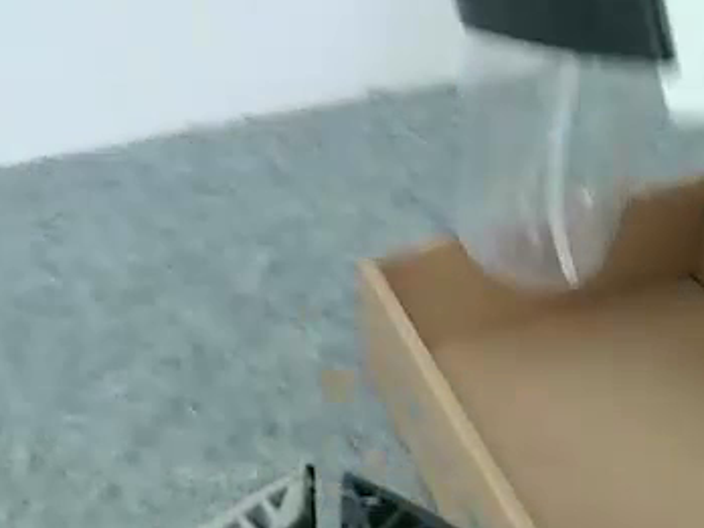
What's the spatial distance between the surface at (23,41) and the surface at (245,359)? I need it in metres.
0.222m
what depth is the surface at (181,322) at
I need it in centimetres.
41.8cm
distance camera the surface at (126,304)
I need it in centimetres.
42.6cm
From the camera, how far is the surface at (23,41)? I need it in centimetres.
50.1cm
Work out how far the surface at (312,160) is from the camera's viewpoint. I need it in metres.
0.498m
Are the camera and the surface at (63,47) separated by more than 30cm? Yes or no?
Yes
